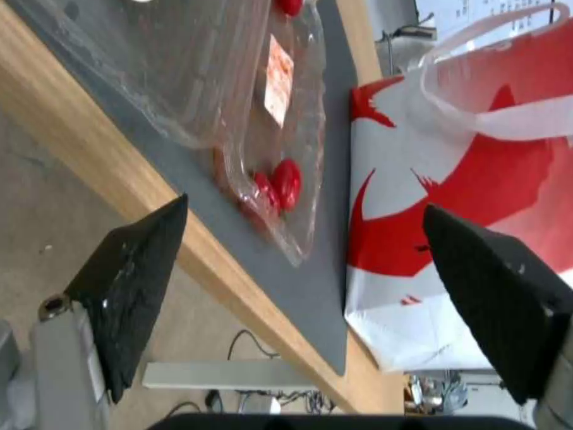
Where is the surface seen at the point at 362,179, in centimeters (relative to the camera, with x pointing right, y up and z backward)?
(9.6, 3.3, -39.0)

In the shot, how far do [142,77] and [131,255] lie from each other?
90 millimetres

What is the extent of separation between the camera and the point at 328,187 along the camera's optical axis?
1.173 feet

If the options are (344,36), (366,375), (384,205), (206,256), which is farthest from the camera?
(344,36)

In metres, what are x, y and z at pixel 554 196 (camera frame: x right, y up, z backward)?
(0.227, 0.011, -0.261)

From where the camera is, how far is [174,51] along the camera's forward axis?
16.8 cm

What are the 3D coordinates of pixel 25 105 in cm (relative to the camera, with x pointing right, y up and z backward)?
(-10.1, 3.2, -11.6)

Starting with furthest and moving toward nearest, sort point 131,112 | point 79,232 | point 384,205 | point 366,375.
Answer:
point 79,232, point 366,375, point 384,205, point 131,112

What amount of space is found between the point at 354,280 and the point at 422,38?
6.781 ft

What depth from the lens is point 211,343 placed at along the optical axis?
1.08m

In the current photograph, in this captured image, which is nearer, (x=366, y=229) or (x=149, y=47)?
(x=149, y=47)

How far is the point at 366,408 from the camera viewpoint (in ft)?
1.34

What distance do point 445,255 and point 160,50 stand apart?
15.3 cm

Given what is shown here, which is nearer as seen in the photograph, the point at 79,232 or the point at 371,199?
the point at 371,199

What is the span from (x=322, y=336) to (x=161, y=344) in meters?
0.74

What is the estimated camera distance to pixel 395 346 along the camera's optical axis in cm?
38.7

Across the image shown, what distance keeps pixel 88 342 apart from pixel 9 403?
1.8 centimetres

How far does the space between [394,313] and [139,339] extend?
30.1cm

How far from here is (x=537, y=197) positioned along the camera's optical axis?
0.872ft

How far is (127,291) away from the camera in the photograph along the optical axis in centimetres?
8.3

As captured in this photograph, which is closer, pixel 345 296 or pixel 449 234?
pixel 449 234

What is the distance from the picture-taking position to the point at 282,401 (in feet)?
4.59

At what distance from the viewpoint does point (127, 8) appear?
0.14 meters
